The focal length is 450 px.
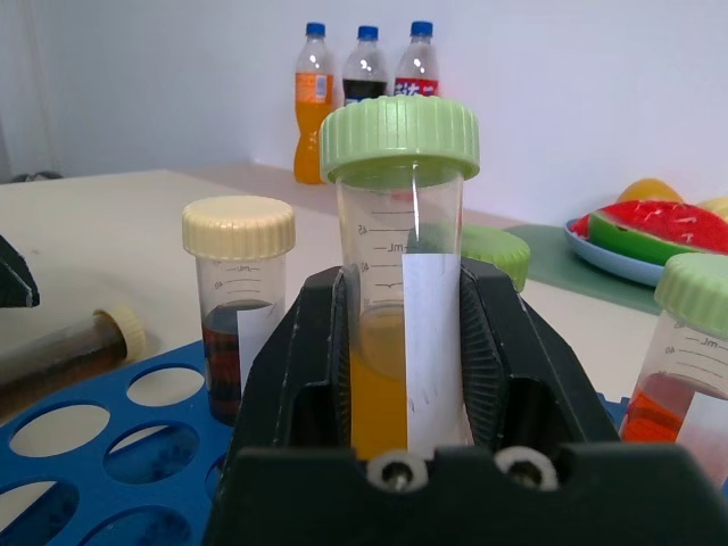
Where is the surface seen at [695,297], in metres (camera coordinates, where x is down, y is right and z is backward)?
(0.006, 0.085, -0.114)

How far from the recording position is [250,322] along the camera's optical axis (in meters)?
0.136

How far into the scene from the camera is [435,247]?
0.084 metres

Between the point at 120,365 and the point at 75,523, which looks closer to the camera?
the point at 75,523

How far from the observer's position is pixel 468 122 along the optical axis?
0.086m

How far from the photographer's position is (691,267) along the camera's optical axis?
0.382 ft

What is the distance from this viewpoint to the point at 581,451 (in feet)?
0.187

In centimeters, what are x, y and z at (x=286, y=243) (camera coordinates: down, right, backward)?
(-0.8, -2.2, -12.9)

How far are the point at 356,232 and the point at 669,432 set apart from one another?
107 mm

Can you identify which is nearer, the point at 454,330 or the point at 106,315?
the point at 454,330

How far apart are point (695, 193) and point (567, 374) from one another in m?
0.580

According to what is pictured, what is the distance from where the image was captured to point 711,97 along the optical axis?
48.3 centimetres

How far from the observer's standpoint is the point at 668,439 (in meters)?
0.125

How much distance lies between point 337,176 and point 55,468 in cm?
11.0

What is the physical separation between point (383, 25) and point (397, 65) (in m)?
0.064

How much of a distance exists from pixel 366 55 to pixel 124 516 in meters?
0.677

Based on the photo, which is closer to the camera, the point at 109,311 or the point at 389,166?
the point at 389,166

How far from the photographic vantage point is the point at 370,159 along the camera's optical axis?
0.272 ft

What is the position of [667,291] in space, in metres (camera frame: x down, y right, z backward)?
(0.005, 0.083, -0.121)

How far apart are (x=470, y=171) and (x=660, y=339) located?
0.269 ft

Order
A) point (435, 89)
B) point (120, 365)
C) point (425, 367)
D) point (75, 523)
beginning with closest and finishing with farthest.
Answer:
1. point (425, 367)
2. point (75, 523)
3. point (120, 365)
4. point (435, 89)

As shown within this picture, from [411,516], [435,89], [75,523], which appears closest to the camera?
[411,516]

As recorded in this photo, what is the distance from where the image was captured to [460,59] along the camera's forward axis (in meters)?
0.625
